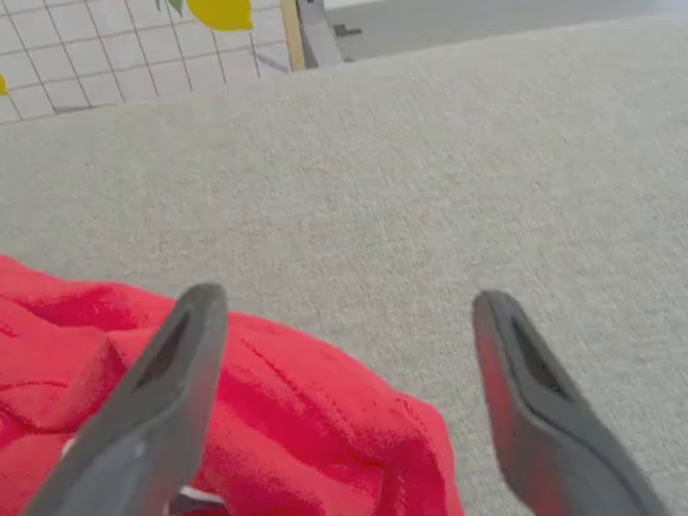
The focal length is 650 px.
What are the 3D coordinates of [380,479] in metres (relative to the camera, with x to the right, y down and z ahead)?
(0.009, 0.058, 0.169)

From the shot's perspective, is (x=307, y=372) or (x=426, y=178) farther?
(x=426, y=178)

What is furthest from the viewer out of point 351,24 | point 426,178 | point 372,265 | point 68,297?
point 351,24

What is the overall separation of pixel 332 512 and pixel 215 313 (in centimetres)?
7.8

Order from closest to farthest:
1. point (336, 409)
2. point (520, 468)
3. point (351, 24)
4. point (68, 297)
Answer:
point (520, 468)
point (336, 409)
point (68, 297)
point (351, 24)

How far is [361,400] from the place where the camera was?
177mm

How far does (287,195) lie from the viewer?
311mm

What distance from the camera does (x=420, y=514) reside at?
169mm

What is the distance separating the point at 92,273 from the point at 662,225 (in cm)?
25.0

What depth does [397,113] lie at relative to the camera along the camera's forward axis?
1.180ft

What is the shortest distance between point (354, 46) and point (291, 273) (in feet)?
3.062

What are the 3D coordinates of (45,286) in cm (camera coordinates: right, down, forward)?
(-11.6, 1.1, 24.6)

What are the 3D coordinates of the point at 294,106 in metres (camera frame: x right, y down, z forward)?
(-0.029, -0.088, 0.374)

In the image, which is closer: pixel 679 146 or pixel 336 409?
pixel 336 409

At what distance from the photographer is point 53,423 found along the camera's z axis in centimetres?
18.8

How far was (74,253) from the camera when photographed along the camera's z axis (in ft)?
0.960

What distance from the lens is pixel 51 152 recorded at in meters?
0.361

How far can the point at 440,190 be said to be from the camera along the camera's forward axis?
30.6cm

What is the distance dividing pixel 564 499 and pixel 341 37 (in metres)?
1.139

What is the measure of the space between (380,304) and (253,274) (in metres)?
0.056

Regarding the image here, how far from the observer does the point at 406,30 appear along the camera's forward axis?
1158mm

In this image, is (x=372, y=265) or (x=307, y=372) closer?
(x=307, y=372)

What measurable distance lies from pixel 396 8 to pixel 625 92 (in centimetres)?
83.3
